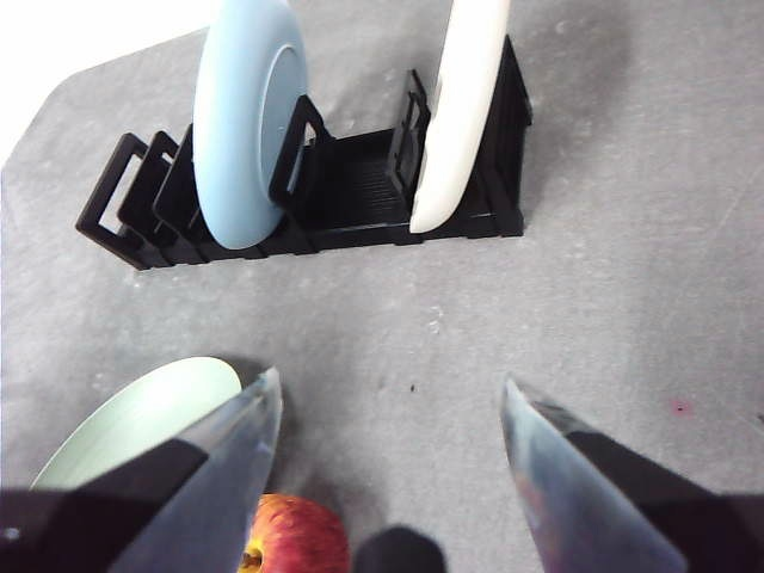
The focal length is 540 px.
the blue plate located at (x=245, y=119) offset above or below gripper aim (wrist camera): Up: 5 cm.
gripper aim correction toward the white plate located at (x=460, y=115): Right: 3 cm, then up: 5 cm.
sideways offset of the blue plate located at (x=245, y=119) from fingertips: Left: 9 cm.
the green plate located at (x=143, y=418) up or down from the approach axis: Down.
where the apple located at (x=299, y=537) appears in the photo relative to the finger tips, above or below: Below.
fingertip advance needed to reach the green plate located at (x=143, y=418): 26 cm.
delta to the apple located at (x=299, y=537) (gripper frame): Left: 5 cm, then down: 15 cm, then forward: 10 cm.
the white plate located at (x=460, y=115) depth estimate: 26 cm.
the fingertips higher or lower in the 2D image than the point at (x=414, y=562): Higher.
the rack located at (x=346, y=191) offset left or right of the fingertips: Left: 4 cm.
